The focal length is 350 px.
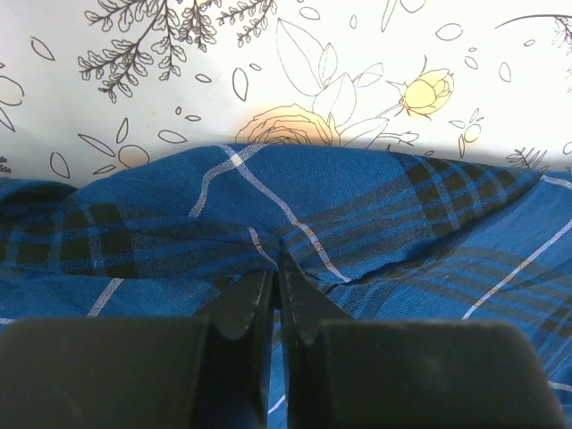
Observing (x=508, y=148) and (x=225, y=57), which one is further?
(x=508, y=148)

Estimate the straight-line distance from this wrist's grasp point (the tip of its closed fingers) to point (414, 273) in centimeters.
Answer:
6.2

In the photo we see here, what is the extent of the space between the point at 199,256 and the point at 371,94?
0.274 feet

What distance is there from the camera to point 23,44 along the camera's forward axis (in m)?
0.091

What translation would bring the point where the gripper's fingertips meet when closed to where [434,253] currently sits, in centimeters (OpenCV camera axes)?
(6.9, -0.3, 0.2)

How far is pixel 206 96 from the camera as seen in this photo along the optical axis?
109mm

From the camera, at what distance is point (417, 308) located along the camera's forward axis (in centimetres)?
16.3

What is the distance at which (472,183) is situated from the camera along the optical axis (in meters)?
0.144

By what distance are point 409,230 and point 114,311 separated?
0.121 m

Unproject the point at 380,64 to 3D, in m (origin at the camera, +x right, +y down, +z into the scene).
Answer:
(0.034, -0.051, 0.115)

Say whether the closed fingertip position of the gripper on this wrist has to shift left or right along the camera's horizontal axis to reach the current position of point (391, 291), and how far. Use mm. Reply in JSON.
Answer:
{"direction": "right", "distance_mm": 51}

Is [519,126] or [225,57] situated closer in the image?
[225,57]

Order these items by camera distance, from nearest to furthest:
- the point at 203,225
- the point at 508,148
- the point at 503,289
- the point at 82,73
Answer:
the point at 82,73, the point at 203,225, the point at 508,148, the point at 503,289

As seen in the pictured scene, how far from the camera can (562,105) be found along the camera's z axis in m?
0.142

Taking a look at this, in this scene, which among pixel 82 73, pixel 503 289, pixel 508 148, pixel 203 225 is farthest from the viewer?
pixel 503 289

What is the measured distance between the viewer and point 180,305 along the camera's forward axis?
5.19 inches

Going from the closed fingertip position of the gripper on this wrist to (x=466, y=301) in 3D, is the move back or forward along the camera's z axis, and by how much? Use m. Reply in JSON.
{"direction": "forward", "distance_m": 0.021}

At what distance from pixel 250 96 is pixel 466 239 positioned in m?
0.110

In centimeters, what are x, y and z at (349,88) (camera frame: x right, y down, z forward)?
(2.4, -4.4, 11.7)

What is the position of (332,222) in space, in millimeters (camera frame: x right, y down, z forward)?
(21, 2, 136)

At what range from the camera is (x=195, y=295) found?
131mm

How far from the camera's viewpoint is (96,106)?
0.339 feet

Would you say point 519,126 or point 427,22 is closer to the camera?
point 427,22

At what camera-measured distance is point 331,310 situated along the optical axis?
0.277 ft

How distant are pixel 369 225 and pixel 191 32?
0.302 feet

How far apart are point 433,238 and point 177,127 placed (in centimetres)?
11.1

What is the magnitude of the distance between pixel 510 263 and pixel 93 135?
18.4cm
